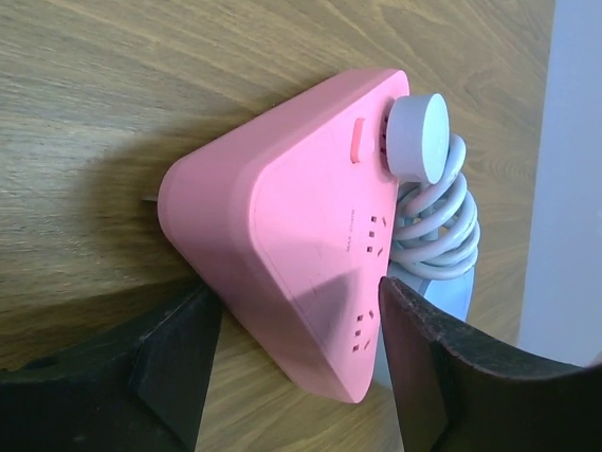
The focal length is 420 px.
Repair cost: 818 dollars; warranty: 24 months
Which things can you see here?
pink power strip, round pale plug, coiled cord, black gripper fingers, wooden surface
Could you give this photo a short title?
Pink Power Strip on Wood
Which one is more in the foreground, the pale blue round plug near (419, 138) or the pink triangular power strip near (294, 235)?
The pink triangular power strip
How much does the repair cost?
The repair costs 818 dollars.
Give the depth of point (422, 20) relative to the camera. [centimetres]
26cm
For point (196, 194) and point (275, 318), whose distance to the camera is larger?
Point (275, 318)
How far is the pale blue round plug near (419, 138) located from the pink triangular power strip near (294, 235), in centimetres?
6cm
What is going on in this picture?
Two black gripper fingers are positioned around a pink, angular power strip with a pale round plug and a coiled cord on a wood-grain surface.
